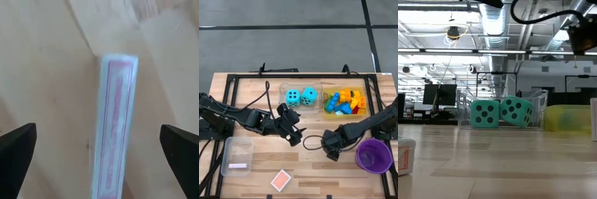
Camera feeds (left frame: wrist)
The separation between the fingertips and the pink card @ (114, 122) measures 14mm.
